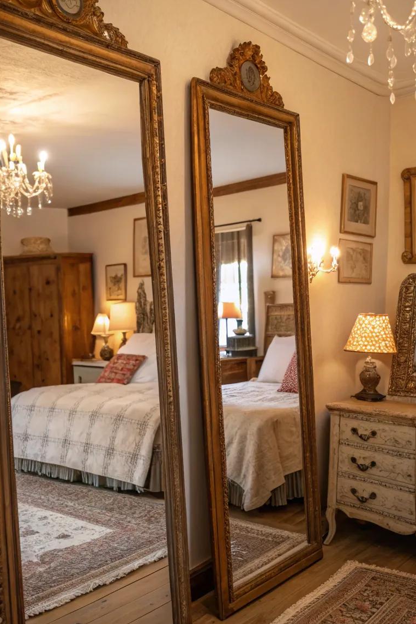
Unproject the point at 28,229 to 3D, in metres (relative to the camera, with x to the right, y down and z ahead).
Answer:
(-0.62, -0.28, 2.21)

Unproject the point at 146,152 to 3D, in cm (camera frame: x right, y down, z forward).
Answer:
(-25, -63, 259)

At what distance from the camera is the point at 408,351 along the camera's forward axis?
4.12m

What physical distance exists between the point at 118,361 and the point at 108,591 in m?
0.86

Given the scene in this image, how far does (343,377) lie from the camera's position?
13.4 feet

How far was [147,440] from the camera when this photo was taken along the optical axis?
2.57 metres

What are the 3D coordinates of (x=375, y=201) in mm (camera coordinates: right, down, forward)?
(1087, -718, 4272)

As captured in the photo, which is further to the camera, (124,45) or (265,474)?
(265,474)

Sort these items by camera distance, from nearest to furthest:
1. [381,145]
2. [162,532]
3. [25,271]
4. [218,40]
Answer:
[25,271] → [162,532] → [218,40] → [381,145]

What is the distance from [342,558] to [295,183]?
2.02 metres

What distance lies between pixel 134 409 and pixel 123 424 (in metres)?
0.07

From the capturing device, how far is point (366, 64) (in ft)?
13.3

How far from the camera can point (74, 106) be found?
2.36 m

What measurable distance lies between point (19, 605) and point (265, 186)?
7.15 ft

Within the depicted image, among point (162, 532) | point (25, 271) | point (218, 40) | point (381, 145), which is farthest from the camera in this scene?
point (381, 145)

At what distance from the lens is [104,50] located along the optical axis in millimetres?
2415

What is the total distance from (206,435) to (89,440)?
1.88ft

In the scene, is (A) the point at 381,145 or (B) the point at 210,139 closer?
(B) the point at 210,139

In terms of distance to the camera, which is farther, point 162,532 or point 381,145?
point 381,145

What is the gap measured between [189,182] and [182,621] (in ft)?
6.01

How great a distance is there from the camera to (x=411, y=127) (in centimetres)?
431

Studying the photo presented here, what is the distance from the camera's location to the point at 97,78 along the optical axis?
7.96 ft

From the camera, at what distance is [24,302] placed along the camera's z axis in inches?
83.9
